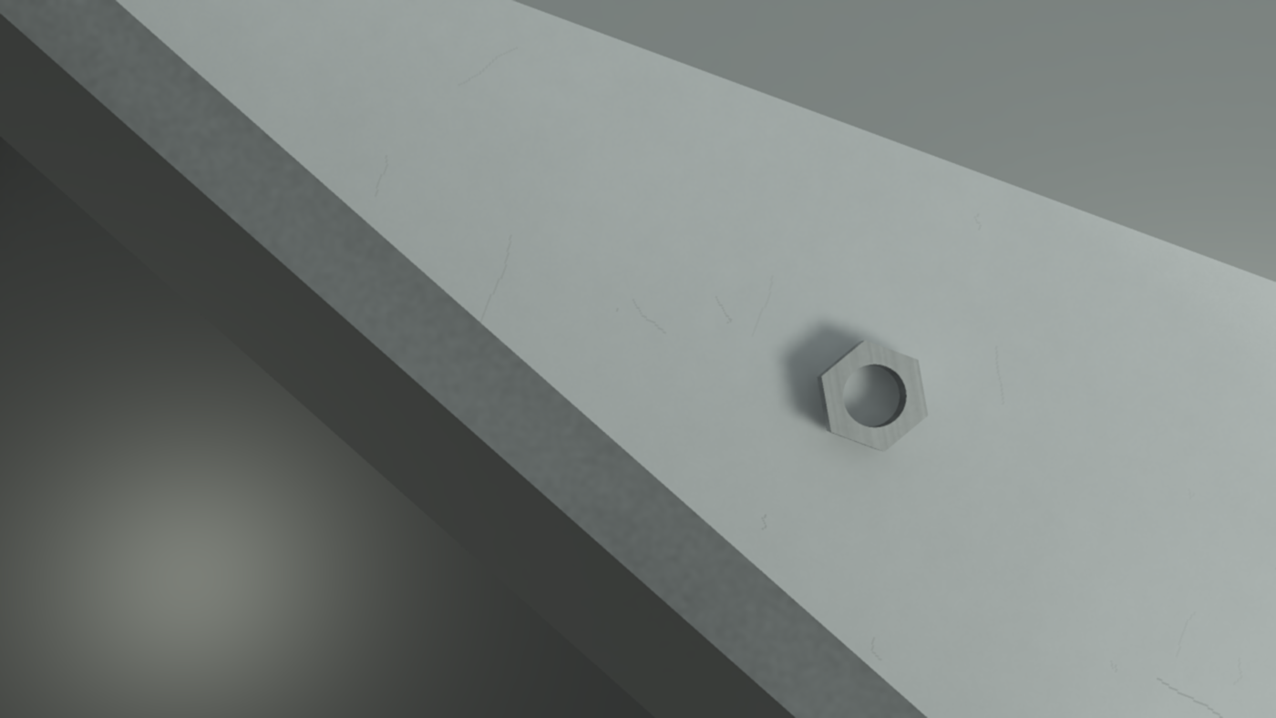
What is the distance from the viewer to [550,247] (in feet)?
0.965

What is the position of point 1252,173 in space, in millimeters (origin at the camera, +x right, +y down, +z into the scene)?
(407, -123, 1154)

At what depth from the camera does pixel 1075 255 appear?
29.3 centimetres

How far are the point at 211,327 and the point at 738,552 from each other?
0.313 feet

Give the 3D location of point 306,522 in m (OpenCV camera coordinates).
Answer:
(-0.055, 0.027, 0.291)

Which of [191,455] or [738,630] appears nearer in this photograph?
[738,630]

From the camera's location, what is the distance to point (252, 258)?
4.88 inches

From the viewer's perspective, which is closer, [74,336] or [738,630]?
[738,630]

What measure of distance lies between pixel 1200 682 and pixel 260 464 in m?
0.161

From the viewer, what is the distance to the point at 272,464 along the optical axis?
29.1 centimetres

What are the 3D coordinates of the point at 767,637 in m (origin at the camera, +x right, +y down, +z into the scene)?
(0.013, 0.027, 0.170)

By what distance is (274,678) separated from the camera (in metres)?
0.290

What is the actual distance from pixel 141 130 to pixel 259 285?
0.64 inches

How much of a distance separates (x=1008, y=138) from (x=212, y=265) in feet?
3.535

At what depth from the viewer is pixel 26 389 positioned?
292 mm

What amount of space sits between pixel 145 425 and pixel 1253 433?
186 millimetres

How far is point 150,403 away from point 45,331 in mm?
22

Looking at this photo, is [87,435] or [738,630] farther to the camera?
[87,435]

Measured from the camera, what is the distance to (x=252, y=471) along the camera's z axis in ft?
0.954

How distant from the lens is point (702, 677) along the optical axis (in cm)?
12.3

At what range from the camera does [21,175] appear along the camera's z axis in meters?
0.292
